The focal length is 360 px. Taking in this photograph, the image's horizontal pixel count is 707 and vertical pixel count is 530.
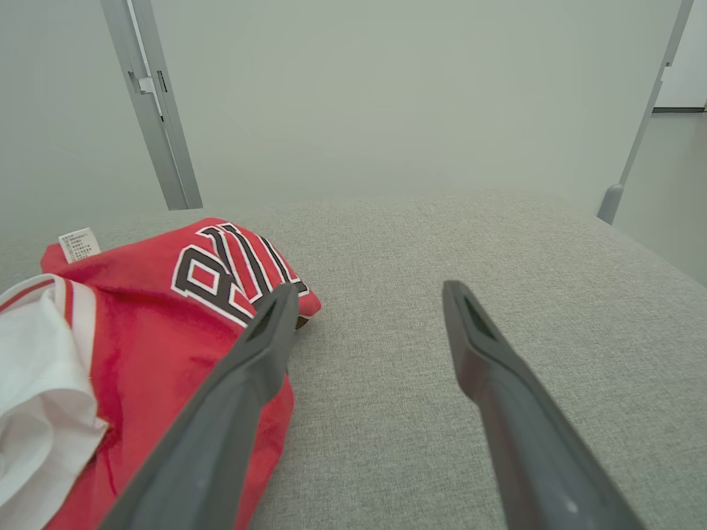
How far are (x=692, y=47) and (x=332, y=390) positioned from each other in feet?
12.589

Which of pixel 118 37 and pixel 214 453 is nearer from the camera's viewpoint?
pixel 214 453

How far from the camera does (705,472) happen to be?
182mm

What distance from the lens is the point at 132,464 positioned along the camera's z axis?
137 millimetres

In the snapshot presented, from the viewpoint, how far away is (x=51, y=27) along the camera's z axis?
22.20 inches

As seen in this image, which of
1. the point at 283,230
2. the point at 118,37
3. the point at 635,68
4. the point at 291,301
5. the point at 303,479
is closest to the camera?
the point at 291,301

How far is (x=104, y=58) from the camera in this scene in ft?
1.964

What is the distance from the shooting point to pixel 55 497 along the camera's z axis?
128 mm

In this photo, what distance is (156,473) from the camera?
56 millimetres

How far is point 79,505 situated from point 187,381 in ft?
0.187

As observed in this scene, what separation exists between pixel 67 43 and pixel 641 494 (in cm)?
88.6

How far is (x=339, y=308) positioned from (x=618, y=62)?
2.656 ft

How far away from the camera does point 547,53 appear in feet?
2.216

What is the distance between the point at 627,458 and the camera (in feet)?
0.617

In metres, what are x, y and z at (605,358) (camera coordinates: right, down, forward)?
(0.170, 0.064, 0.241)

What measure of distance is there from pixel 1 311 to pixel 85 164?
62.3 cm

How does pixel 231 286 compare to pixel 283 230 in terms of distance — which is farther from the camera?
pixel 283 230

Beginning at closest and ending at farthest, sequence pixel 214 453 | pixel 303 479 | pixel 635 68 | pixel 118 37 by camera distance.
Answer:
pixel 214 453 → pixel 303 479 → pixel 118 37 → pixel 635 68

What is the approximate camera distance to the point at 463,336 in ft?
0.280

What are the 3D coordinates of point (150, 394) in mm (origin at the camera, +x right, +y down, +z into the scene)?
(-84, 53, 148)

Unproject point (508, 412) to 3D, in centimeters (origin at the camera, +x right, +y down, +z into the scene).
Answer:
(2.8, 2.7, 6.6)

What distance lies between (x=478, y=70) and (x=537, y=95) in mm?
141
